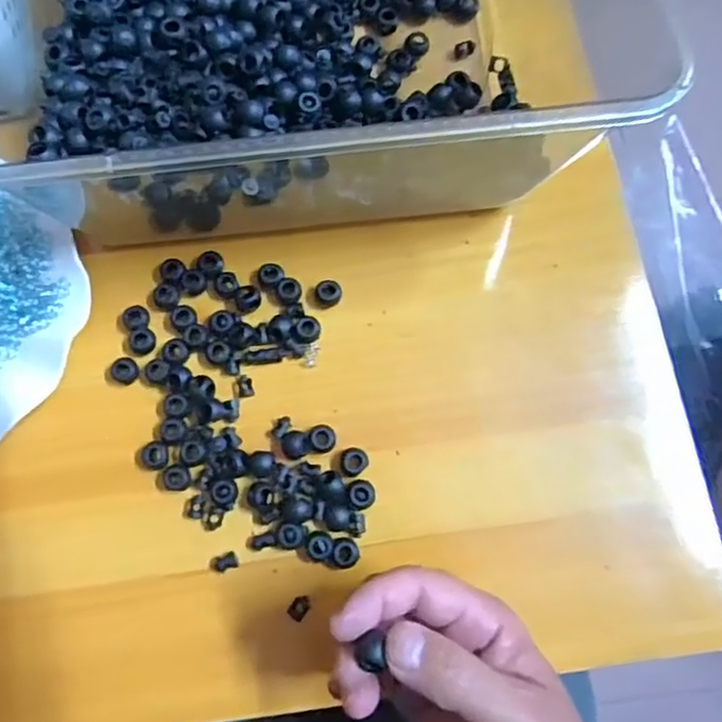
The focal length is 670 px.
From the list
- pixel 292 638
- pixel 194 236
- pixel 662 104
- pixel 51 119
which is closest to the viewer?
pixel 662 104

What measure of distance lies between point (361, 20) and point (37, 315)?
0.888 feet

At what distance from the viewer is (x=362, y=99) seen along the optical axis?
38.8 centimetres

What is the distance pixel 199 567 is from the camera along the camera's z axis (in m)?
0.36

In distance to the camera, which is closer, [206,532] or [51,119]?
[51,119]

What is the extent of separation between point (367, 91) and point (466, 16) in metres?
0.09

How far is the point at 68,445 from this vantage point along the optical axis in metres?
0.36

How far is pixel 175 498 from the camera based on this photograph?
0.36m

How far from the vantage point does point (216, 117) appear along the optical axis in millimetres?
330

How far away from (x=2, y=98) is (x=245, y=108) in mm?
164

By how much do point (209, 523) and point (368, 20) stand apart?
321mm

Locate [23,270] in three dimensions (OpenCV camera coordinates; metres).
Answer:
(-0.192, -0.052, 0.359)

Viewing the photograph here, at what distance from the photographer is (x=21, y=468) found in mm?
355

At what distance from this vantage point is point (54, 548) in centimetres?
35.3

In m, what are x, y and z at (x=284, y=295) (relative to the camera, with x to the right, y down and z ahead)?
(-0.045, -0.038, 0.379)

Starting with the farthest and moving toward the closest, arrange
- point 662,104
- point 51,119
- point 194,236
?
point 194,236
point 51,119
point 662,104

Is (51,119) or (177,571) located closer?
(51,119)

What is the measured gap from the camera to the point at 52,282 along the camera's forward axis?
358 millimetres

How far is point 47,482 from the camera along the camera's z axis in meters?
0.36

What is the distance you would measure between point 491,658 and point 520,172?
0.776ft

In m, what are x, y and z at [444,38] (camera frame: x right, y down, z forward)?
(0.052, -0.206, 0.426)

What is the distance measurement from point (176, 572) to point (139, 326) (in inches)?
5.40

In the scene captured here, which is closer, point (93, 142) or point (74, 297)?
point (93, 142)
